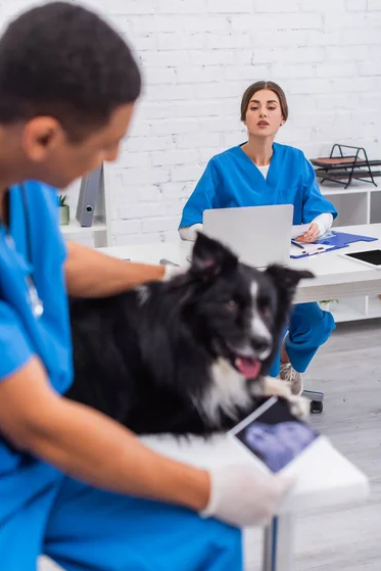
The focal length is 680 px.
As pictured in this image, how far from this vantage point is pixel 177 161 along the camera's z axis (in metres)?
3.34

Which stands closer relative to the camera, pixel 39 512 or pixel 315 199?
pixel 39 512

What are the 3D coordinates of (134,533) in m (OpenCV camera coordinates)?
(-0.08, 0.33, 0.90)

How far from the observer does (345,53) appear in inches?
136

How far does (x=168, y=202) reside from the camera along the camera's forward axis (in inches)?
133

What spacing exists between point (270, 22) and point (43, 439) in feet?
9.71

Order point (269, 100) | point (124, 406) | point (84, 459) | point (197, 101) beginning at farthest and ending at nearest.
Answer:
point (197, 101)
point (269, 100)
point (124, 406)
point (84, 459)

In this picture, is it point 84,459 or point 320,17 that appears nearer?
point 84,459

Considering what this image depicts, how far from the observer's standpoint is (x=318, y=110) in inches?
137

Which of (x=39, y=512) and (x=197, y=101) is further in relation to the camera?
(x=197, y=101)

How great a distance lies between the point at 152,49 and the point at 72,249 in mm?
2227

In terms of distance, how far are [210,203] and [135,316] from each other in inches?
57.3

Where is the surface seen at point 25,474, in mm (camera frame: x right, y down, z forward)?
(-231, 264, 943)

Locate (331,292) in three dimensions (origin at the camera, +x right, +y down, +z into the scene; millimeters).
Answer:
(417, 21, 2000)

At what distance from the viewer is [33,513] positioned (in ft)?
3.06

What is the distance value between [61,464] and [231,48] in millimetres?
2836

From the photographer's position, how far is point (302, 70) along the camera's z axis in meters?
3.42

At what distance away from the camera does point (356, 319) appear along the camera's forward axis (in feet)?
11.4

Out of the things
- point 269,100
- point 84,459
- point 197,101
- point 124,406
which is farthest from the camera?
point 197,101

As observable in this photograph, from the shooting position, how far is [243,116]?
258cm

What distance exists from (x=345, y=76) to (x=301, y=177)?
1.23 meters

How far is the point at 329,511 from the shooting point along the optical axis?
77.6 inches

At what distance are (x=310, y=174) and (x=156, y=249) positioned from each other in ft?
2.29
